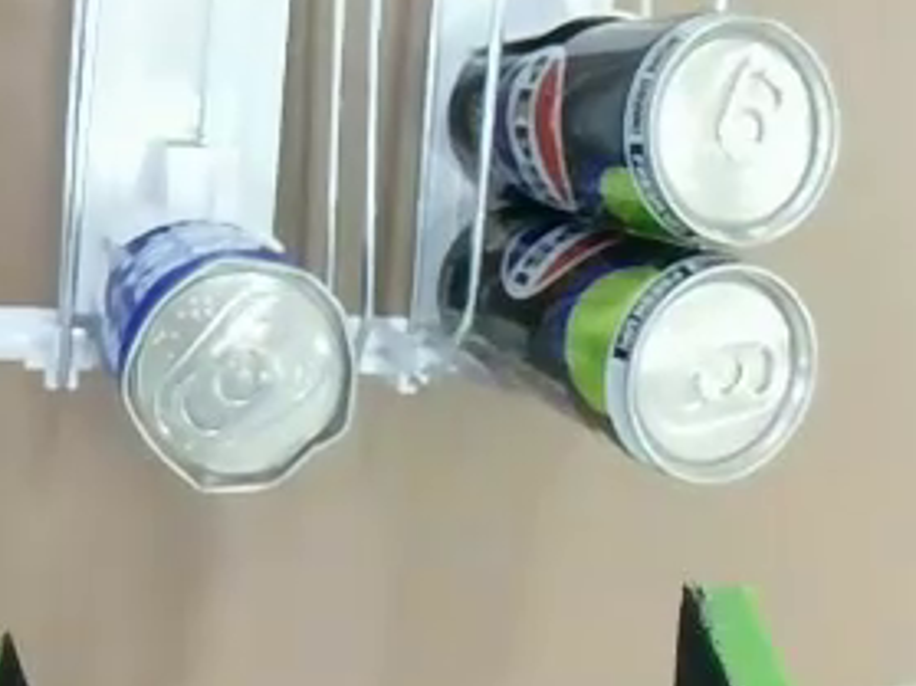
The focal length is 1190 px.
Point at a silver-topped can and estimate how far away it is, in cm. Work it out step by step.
Position in the image: (681, 349)
Edge pixels: (596, 426), (656, 245)
Size in the image = √((656 - 596)² + (426 - 245)²) = 191 px
Physical size ≈ 4.7 cm
Depth = focal length · physical size / size in the image = 1190 · 4.7 / 191 = 29.3 cm
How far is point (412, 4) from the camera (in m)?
0.389
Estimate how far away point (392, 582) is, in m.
0.422
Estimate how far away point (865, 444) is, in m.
0.461
